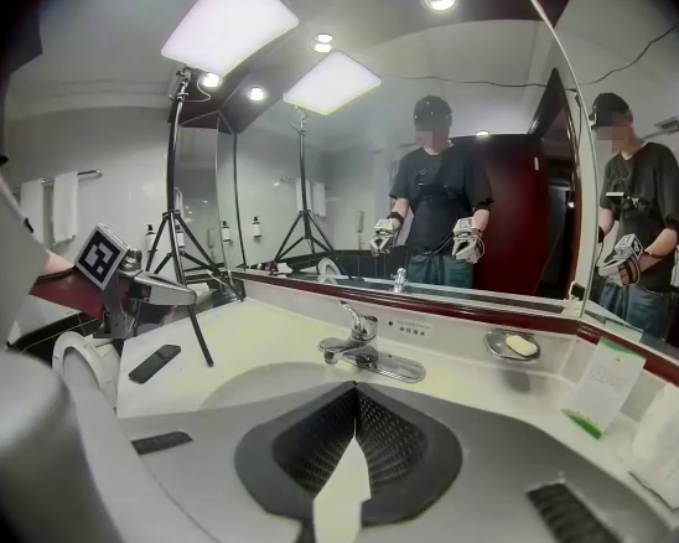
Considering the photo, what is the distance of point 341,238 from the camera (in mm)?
2172

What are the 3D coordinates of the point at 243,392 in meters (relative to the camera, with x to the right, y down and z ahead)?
(-0.202, 0.242, 0.321)

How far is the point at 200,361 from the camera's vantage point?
1.342ft

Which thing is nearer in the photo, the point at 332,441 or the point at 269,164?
the point at 332,441

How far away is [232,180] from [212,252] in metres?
0.57

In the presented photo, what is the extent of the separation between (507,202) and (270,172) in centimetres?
195.0

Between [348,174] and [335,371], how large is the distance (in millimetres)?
2067

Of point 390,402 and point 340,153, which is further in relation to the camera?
point 340,153

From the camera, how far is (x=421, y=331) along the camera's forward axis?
0.40 meters

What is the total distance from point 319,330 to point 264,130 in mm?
1791

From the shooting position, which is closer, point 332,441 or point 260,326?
point 332,441

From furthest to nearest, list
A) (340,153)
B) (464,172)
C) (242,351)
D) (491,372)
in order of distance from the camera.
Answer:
(340,153) → (464,172) → (242,351) → (491,372)

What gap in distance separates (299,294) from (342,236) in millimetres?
1596

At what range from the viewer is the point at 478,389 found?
252 mm

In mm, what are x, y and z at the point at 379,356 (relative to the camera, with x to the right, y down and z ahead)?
(91, 196, 397)

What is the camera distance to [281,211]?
1.66 m

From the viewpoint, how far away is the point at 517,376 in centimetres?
24.9

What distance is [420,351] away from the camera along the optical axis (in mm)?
398

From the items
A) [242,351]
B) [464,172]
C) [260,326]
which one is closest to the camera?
[242,351]

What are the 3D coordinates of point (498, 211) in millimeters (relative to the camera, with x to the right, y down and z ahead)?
(1192, -485, 1109)

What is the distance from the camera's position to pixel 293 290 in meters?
0.66

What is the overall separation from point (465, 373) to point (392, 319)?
0.21 metres

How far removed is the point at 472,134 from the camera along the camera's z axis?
114.4 cm
